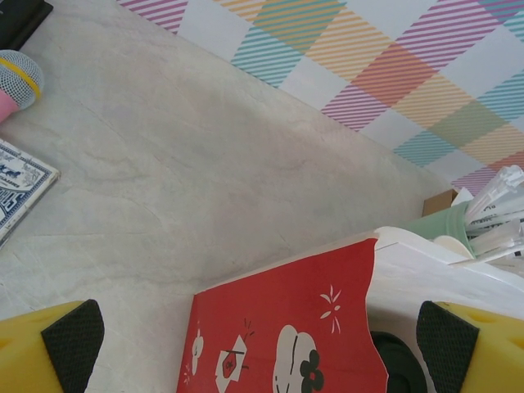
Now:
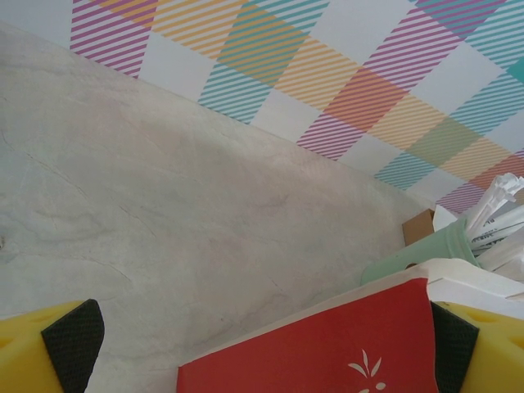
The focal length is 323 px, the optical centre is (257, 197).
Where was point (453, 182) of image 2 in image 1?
[472, 165]
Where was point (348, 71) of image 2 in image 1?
[379, 45]
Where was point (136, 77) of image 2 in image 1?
[175, 33]
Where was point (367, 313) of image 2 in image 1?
[336, 258]
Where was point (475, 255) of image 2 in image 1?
[469, 236]
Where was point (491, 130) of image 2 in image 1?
[518, 118]
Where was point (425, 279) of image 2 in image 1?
[375, 239]
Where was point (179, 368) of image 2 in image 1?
[194, 296]
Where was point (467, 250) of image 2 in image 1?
[462, 231]
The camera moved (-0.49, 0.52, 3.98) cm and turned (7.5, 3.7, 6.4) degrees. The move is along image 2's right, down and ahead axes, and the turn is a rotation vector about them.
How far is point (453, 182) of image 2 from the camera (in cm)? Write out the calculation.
Same point in image 1: (472, 165)
Lens distortion: small
Corrected for the turn = (472, 165) rotated by (-7.5, -3.7, -6.4) degrees = (439, 186)
Parallax in x = 439 − 453 = -14 px
Pixels from centre = 439 − 257 = 182 px
Depth = (focal length × move right − pixels from centre × move ahead) ÷ parallax = (323 × (-0.49) − 182 × 3.98) ÷ (-14) = (-158.27 − 724.36) ÷ (-14) = -882.63 ÷ (-14) = 63.0 cm
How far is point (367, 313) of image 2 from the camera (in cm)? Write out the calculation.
Same point in image 1: (336, 258)
Lens distortion: small
Corrected for the turn = (336, 258) rotated by (-7.5, -3.7, -6.4) degrees = (325, 294)
Parallax in x = 325 − 367 = -42 px
Pixels from centre = 325 − 257 = 68 px
Depth = (focal length × move right − pixels from centre × move ahead) ÷ parallax = (323 × (-0.49) − 68 × 3.98) ÷ (-42) = (-158.27 − 270.64) ÷ (-42) = -428.91 ÷ (-42) = 10.2 cm
